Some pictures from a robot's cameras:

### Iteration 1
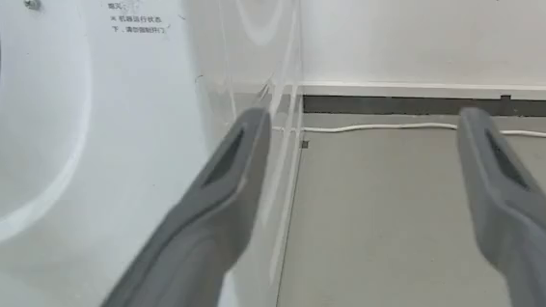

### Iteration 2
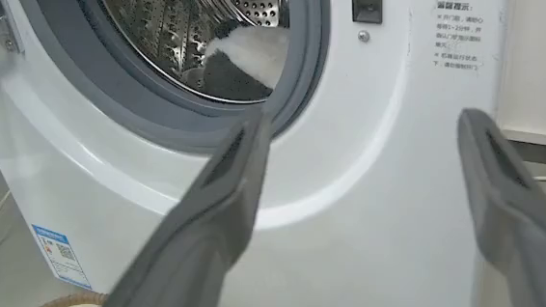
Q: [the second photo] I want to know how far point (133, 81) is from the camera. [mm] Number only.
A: 565
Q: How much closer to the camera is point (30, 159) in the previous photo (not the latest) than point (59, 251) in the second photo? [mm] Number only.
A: 356
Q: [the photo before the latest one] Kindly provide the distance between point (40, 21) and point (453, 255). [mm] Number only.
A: 581
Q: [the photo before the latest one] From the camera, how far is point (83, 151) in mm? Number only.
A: 340
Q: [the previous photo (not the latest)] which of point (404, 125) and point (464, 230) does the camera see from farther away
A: point (404, 125)
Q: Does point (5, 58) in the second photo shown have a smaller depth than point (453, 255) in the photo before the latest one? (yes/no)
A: yes
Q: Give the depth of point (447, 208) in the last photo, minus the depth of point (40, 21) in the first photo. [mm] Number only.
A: 61
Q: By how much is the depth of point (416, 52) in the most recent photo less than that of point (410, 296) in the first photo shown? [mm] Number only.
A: 323
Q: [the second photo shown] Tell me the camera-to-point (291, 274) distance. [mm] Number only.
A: 508
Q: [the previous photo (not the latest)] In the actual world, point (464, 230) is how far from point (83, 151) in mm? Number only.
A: 551
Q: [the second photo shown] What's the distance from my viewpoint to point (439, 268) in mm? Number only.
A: 405
